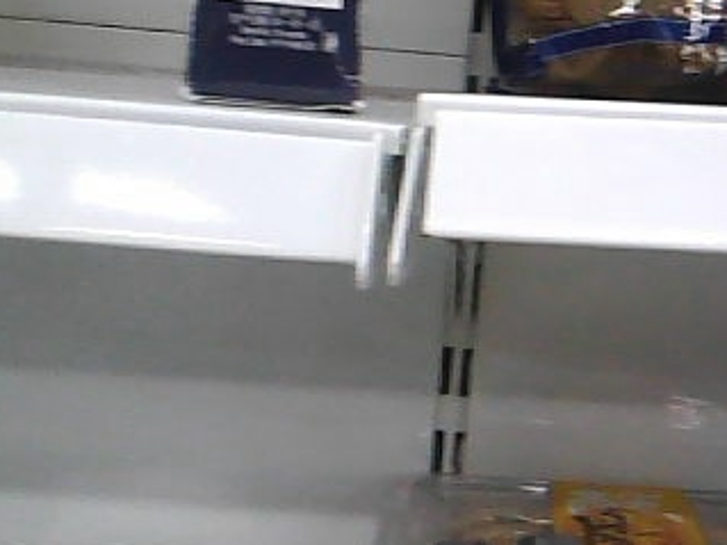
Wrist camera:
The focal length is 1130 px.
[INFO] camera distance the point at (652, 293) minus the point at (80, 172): 32.9 centimetres
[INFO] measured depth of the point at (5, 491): 67.3 centimetres
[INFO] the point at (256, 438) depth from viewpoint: 64.5 centimetres
